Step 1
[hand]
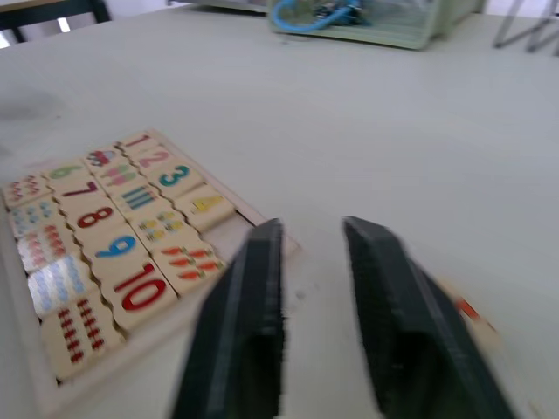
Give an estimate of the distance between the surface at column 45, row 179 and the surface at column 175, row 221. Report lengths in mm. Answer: 124 millimetres
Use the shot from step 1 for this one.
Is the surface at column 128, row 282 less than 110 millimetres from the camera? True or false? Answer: False
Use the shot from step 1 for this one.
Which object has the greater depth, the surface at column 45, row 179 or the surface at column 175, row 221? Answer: The surface at column 45, row 179
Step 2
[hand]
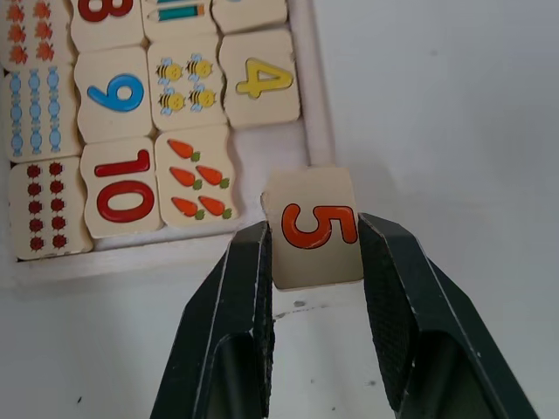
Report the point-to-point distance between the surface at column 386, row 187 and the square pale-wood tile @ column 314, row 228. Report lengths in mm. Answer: 46 millimetres
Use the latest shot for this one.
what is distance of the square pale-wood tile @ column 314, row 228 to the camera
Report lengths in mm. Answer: 96 millimetres
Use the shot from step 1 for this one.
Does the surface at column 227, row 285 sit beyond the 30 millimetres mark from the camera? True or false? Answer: True
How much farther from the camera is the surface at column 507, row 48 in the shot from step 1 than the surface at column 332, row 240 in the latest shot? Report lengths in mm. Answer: 306 millimetres
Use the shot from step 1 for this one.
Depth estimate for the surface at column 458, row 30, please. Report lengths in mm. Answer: 470 millimetres
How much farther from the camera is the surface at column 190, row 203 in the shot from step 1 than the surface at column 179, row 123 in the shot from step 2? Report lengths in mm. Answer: 88 millimetres
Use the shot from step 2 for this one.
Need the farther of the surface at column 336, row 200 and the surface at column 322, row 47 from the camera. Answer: The surface at column 322, row 47
